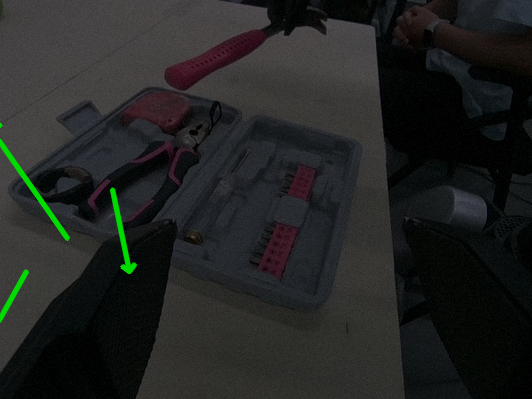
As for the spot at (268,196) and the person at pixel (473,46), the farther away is the person at pixel (473,46).
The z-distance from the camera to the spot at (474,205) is 392 mm.
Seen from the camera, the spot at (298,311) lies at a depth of 213 mm.
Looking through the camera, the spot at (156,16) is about 641 mm away.
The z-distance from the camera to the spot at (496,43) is 797 mm.
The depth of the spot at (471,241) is 73 mm.
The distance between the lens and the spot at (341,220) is 261 mm.
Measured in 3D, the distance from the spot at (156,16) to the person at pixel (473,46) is 744 mm.
